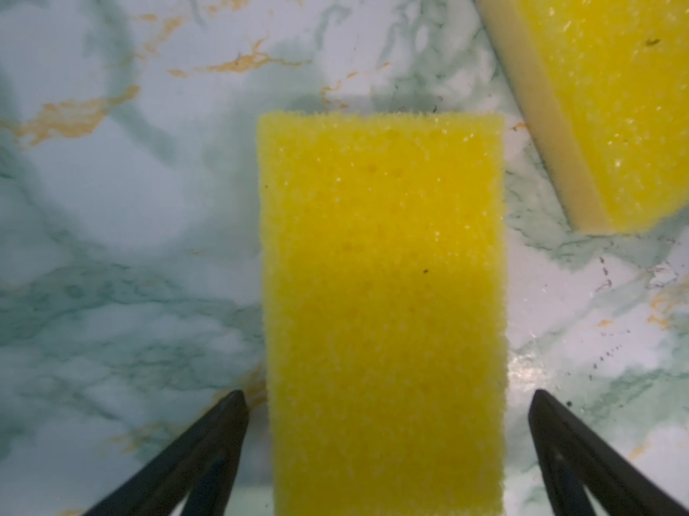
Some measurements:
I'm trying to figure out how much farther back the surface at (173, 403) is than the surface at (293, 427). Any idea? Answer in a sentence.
From the camera, the surface at (173, 403) is more distant than the surface at (293, 427) by 2.4 centimetres.
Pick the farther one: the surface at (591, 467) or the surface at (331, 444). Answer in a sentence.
For the surface at (591, 467) versus the surface at (331, 444), the deeper object is the surface at (331, 444).
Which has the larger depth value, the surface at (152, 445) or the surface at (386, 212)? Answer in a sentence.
Comparing the surface at (386, 212) and the surface at (152, 445), the more distant object is the surface at (152, 445).
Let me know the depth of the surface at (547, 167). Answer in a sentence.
The distance between the lens and the surface at (547, 167) is 9.3 centimetres.
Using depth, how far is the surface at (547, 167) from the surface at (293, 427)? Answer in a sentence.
A string stretched from the surface at (547, 167) to the surface at (293, 427) would measure 11.3 centimetres.
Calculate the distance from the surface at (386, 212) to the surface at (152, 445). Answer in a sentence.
The surface at (386, 212) and the surface at (152, 445) sit about 10.7 centimetres from each other.
